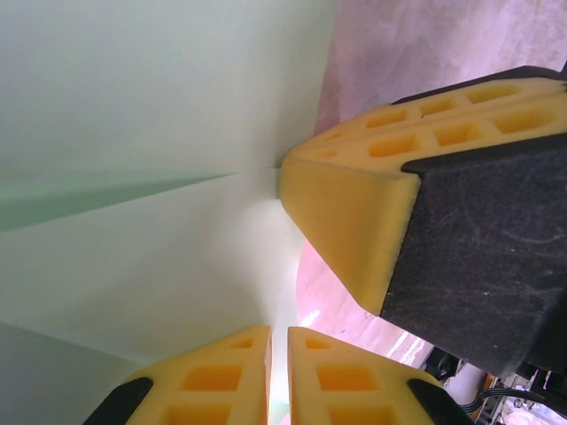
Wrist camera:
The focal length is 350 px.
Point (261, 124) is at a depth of 8.5 centimeters.
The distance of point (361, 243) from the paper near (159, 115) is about 4.5 centimeters.
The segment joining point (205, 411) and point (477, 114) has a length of 7.6 centimeters.
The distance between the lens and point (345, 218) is 6.9 centimeters.
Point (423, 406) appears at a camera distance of 5.6 centimeters.
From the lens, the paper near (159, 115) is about 6.6 centimeters away.
